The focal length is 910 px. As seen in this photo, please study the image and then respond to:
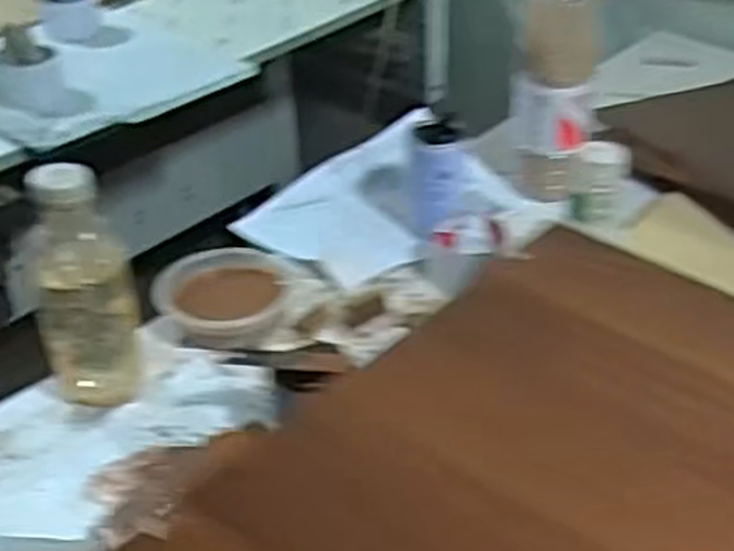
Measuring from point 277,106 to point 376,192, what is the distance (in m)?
1.011

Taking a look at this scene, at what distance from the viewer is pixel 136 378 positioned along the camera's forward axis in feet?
2.737

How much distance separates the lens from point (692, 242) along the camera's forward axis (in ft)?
3.186

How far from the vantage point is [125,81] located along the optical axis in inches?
52.03

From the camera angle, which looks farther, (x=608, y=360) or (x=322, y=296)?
(x=322, y=296)

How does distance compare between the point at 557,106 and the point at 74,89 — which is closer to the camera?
the point at 557,106

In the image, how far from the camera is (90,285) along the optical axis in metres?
0.739

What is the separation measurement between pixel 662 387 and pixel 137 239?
1.634 metres

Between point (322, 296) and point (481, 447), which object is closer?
point (481, 447)

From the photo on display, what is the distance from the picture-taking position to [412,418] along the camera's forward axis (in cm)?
41.8

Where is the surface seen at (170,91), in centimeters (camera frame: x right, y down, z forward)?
(-26.5, -24.8, 132.7)

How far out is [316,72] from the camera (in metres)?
2.067

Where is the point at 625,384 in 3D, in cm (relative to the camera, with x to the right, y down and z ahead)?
(12.6, 5.3, 43.0)

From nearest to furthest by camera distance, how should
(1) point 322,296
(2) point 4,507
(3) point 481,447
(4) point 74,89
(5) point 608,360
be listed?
(3) point 481,447 < (5) point 608,360 < (2) point 4,507 < (1) point 322,296 < (4) point 74,89

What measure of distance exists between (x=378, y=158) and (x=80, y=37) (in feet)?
1.885

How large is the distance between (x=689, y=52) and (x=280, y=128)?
0.972 meters

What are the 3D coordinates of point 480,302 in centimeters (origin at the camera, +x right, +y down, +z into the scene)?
(6.1, 1.5, 48.2)

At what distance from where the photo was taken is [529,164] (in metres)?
1.093

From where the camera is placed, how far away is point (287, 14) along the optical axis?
1.580 m

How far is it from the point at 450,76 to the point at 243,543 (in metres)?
1.583

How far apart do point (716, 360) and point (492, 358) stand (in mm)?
113

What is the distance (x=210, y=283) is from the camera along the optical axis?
0.919 m

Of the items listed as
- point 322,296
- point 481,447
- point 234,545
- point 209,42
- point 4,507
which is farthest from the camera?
point 209,42
